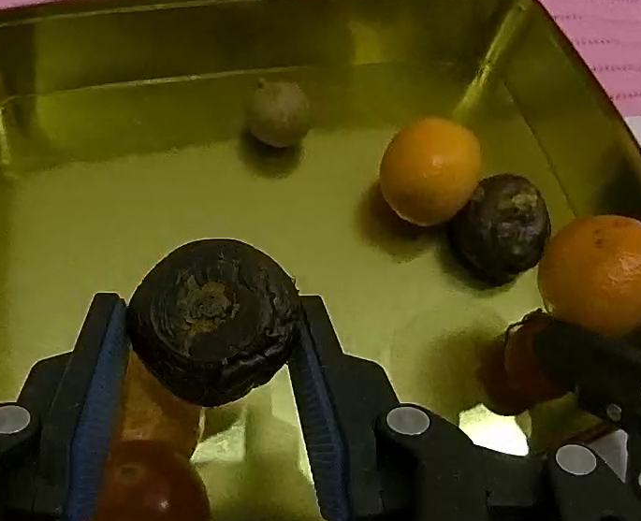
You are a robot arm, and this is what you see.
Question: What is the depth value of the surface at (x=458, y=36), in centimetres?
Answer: It's about 24.1 cm away.

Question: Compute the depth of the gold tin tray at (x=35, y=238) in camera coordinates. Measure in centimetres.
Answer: About 17.9 cm from the camera.

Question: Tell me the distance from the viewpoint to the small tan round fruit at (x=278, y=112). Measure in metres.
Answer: The small tan round fruit at (x=278, y=112) sits about 0.198 m away.

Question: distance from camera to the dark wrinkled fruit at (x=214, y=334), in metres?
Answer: That's 0.108 m.

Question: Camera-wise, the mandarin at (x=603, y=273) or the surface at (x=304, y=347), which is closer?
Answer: The closer one is the surface at (x=304, y=347).

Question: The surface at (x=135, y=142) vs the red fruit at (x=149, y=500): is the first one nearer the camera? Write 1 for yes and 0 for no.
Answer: 0

